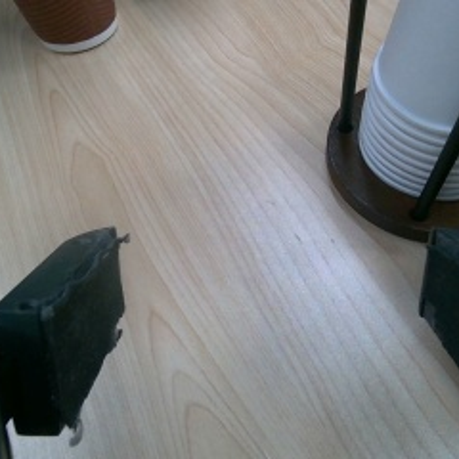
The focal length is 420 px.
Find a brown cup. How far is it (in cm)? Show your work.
Pixel: (73, 23)
Edges: (31, 26), (115, 26)
Size in pixels = 115 - 31 = 84 px
Real size ≈ 5.9 cm
Depth = focal length · real size / size in pixels = 420 · 5.9 / 84 = 29.5 cm
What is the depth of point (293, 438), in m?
0.164
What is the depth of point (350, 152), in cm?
21.9
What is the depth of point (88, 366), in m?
0.078
